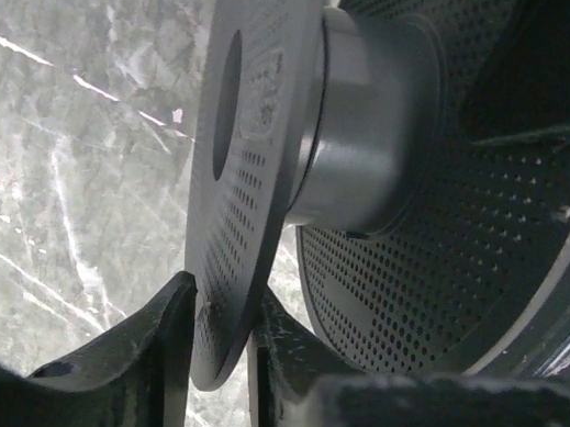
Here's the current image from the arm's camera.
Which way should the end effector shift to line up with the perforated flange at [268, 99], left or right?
Right.
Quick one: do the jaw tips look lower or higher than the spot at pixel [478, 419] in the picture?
Higher.
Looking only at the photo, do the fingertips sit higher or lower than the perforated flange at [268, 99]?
Lower.
